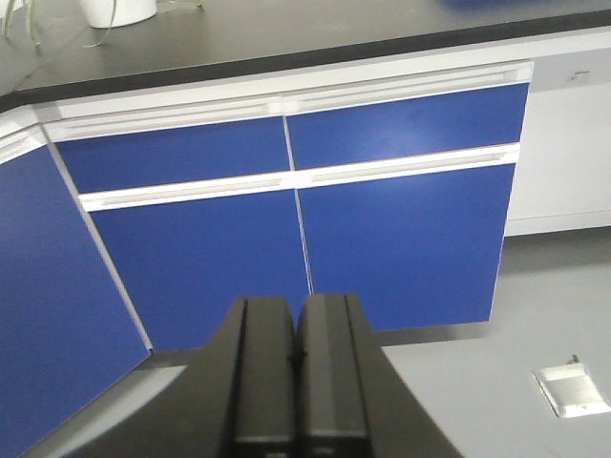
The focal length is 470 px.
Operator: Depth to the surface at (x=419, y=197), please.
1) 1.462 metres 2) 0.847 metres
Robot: 2
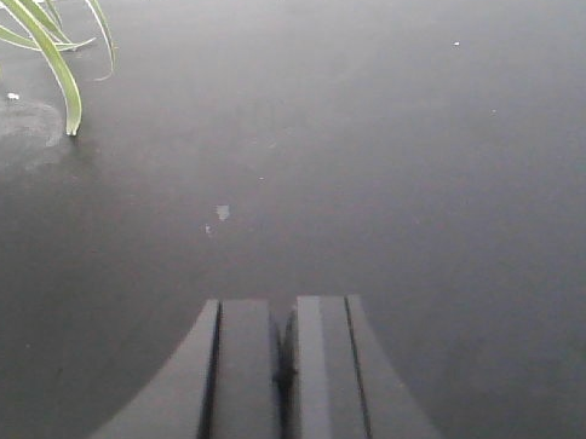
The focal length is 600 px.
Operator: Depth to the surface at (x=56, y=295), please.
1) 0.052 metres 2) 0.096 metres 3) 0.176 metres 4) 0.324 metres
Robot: 4
